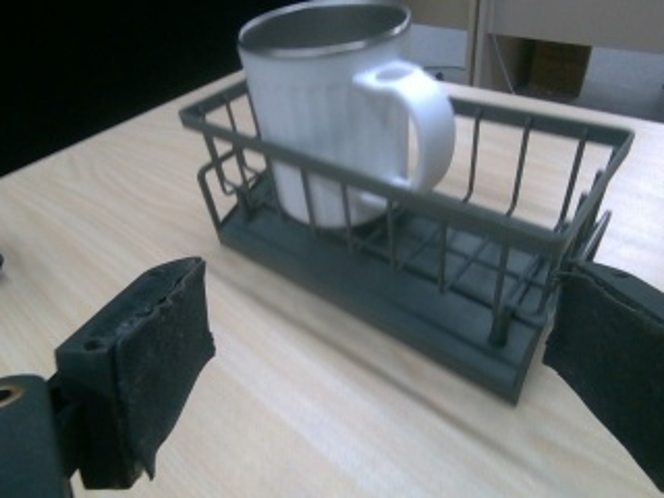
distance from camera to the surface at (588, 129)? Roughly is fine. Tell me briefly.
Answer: It's about 23 cm away.
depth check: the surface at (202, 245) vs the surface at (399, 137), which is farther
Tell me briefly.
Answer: The surface at (202, 245) is deeper.
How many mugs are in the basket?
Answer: Just one mug
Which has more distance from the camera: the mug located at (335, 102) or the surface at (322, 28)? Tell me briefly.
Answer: Farther: the surface at (322, 28)
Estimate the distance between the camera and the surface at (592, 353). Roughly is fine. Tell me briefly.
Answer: It's roughly 8 cm from the lens.
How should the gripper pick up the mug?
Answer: Grip its handle and lift straight up
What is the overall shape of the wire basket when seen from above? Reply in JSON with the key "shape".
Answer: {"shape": "rectangle"}
